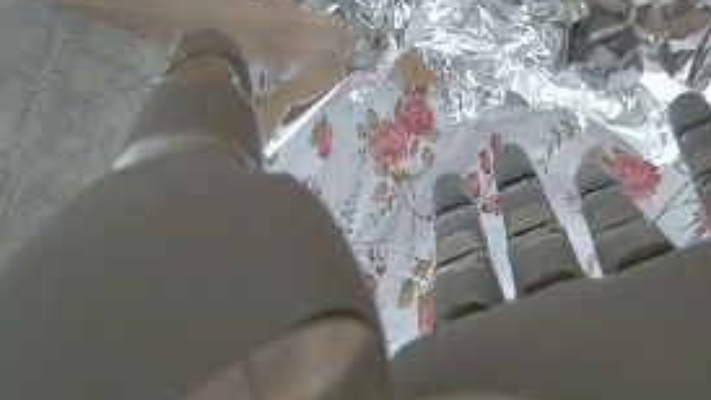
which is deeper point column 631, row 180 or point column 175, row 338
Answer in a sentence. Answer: As for point column 631, row 180 and point column 175, row 338, the farther away is point column 631, row 180.
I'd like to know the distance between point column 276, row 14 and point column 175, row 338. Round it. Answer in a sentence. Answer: Measured point to point, point column 276, row 14 and point column 175, row 338 are 19 inches apart.
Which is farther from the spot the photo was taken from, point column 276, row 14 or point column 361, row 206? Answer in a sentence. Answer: Of point column 276, row 14 and point column 361, row 206, the one farther from the camera is point column 361, row 206.
